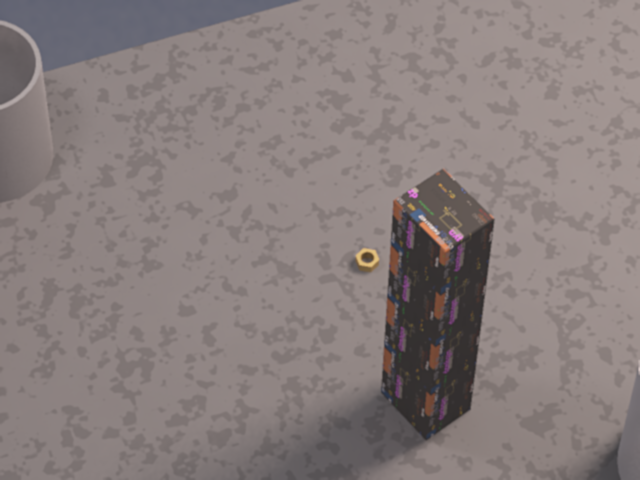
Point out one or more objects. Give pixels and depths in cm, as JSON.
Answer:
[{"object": "box", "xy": [435, 302], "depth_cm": 127.5}]

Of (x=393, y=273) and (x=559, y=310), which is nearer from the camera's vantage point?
(x=393, y=273)

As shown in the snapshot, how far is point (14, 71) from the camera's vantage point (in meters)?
1.49

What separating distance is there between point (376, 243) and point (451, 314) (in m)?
0.19

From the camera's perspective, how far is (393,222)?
126.4cm

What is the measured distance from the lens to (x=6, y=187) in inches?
58.20

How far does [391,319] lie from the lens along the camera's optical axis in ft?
4.39

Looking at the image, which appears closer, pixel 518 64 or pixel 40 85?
pixel 40 85

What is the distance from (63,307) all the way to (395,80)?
0.906 ft

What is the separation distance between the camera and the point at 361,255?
1.46 m

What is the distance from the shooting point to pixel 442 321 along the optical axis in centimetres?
128.9

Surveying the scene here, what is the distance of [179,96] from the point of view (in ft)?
5.05

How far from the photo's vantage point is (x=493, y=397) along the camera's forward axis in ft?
4.63

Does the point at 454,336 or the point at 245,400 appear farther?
the point at 245,400

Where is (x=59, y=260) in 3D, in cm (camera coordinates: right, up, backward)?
(-16.3, -1.3, -146.5)

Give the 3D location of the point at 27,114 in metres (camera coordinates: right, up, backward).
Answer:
(-0.180, 0.077, -1.437)

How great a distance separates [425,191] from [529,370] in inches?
8.38

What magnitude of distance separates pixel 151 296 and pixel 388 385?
164 millimetres
